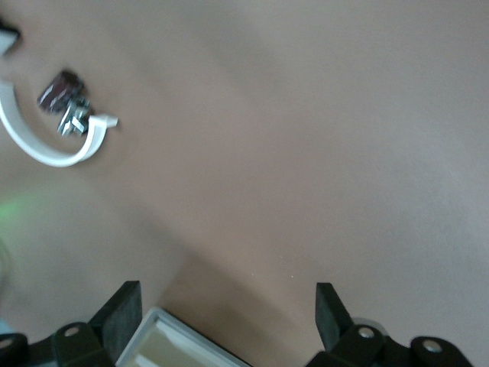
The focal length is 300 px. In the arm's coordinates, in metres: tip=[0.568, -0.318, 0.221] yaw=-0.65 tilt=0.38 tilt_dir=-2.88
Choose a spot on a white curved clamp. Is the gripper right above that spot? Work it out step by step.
White curved clamp: at (21, 133)
Where the gripper would land: (281, 169)
Gap right in the image ≈ -0.382 m
Gap up in the image ≈ 0.036 m
Image right, in the arm's axes = (cos(yaw), sin(yaw)) = (cos(-0.65), sin(-0.65)) = (0.796, -0.605)
Image up, in the arm's axes = (-sin(yaw), cos(yaw)) = (0.605, 0.796)
Move = gap right × image right + gap up × image up = -0.382 × (0.796, -0.605) + 0.036 × (0.605, 0.796) = (-0.282, 0.260) m
Target = tip + move = (0.568, -0.318) + (-0.282, 0.260) = (0.286, -0.058) m
Length of the move = √((-0.282)² + 0.260²) = 0.384 m
Lined up (within 0.02 m)? 0.384 ≥ 0.02, so no
